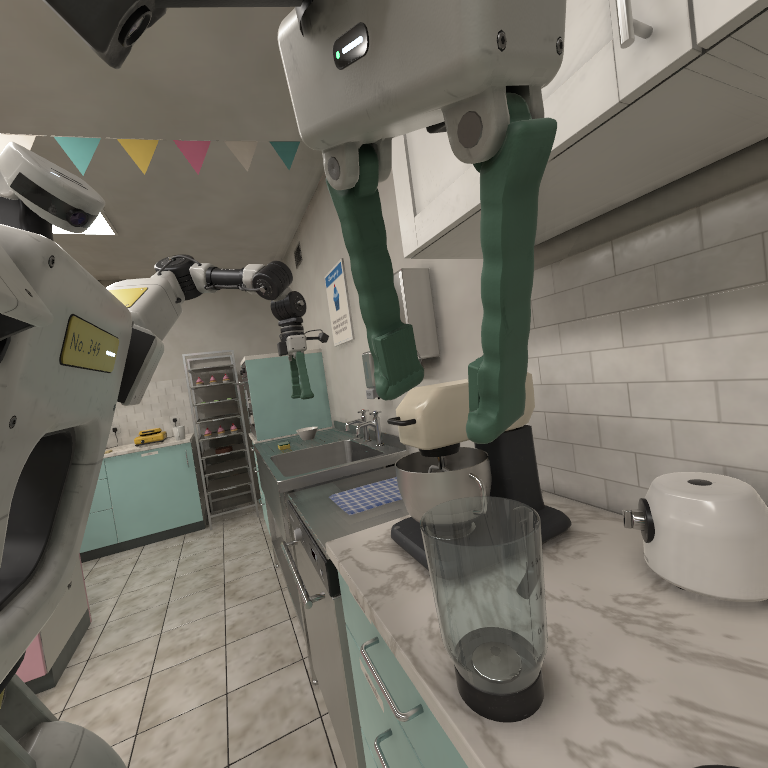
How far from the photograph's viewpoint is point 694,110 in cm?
44.4

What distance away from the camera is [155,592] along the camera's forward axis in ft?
8.155

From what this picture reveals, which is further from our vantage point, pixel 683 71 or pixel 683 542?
pixel 683 542

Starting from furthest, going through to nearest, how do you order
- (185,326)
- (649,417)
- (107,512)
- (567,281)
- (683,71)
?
(185,326) > (107,512) > (567,281) > (649,417) > (683,71)

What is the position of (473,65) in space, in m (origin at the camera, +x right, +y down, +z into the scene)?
(0.023, -0.083, 0.095)

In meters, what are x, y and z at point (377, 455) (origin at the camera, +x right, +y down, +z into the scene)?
(-0.033, 0.365, 1.850)

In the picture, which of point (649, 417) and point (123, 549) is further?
point (123, 549)

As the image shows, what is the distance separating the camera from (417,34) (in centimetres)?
10.0

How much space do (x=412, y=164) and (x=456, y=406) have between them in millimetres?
551

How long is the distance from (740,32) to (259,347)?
430.8cm

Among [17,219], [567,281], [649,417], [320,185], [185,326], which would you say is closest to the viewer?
[17,219]

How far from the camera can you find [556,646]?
48.4cm

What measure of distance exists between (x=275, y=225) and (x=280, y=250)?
581 millimetres

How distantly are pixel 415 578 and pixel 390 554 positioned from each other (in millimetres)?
111

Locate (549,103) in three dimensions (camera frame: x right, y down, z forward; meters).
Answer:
(0.222, -0.377, 0.487)

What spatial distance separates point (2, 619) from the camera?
1.400ft

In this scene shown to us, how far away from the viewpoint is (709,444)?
2.133 ft

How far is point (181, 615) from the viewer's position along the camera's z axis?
2.182m

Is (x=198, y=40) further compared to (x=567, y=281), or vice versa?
(x=198, y=40)

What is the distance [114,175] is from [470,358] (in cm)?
224.7

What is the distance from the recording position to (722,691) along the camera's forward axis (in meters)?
0.395

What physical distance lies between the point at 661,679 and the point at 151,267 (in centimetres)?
426.4

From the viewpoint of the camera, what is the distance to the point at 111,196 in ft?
7.307
